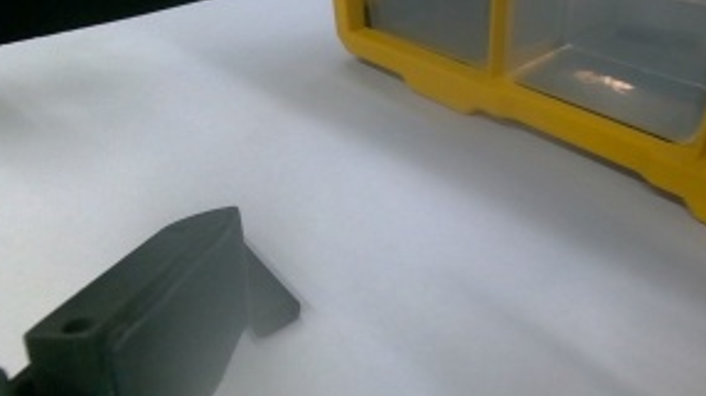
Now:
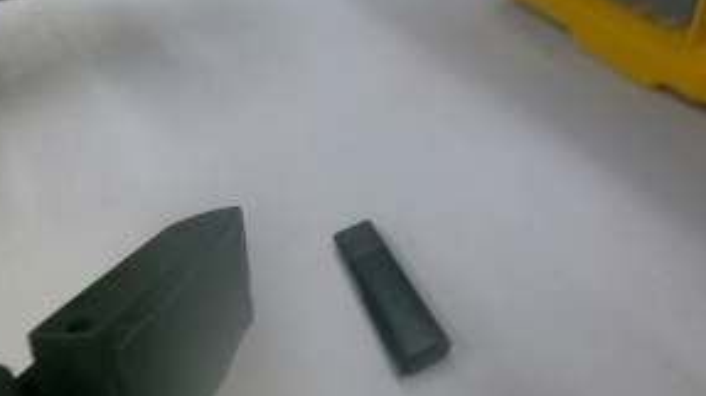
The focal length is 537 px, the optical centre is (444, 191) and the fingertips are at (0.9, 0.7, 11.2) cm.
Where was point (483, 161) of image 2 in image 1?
[333, 177]
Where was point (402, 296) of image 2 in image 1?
[262, 278]
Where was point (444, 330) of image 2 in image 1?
[297, 301]
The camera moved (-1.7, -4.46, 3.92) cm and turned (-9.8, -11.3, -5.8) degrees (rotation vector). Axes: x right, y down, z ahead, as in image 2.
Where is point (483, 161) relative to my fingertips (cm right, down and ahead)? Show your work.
In image 1: (333, 177)
Lens distortion: small
With the camera's turn undone = (333, 177) rotated by (9.8, 11.3, 5.8) degrees = (446, 79)
Shift in y = 79 - 161 = -82 px
Pixels from centre = 79 - 191 = -112 px
Depth = (focal length × move down - pixels from centre × move ahead) / shift = (537 × (-4.46) - (-112) × 3.92) / (-82) = (-2395.02 - (-439.04)) / (-82) = -1955.98 / (-82) = 23.9 cm
Right of the camera = (x - centre x) × depth / focal length = (483 - 444) × 23.9 / 537 = 1.7 cm
Down from the camera = (y - centre y) × depth / focal length = (161 - 191) × 23.9 / 537 = -1.3 cm
From the fingertips = (right, down, depth) - fingertips = (1.7, -1.3, 23.9) - (0.9, 0.7, 11.2) = (0.8, -2.0, 12.7) cm
Would the fingertips close on that exact spot? no
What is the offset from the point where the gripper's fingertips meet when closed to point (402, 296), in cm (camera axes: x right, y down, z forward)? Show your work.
In image 1: (262, 278)
Lens distortion: small
With the camera's turn undone = (262, 278) rotated by (9.8, 11.3, 5.8) degrees = (373, 171)
Shift in y = 171 - 296 = -125 px
Pixels from centre = 171 - 191 = -20 px
Depth = (focal length × move down - pixels from centre × move ahead) / shift = (537 × (-4.46) - (-20) × 3.92) / (-125) = (-2395.02 - (-78.4)) / (-125) = -2316.62 / (-125) = 18.5 cm
Right of the camera = (x - centre x) × depth / focal length = (402 - 444) × 18.5 / 537 = -1.4 cm
Down from the camera = (y - centre y) × depth / focal length = (296 - 191) × 18.5 / 537 = 3.6 cm
From the fingertips = (right, down, depth) - fingertips = (-1.4, 3.6, 18.5) - (0.9, 0.7, 11.2) = (-2.3, 2.9, 7.3) cm
Would the fingertips close on that exact spot? no
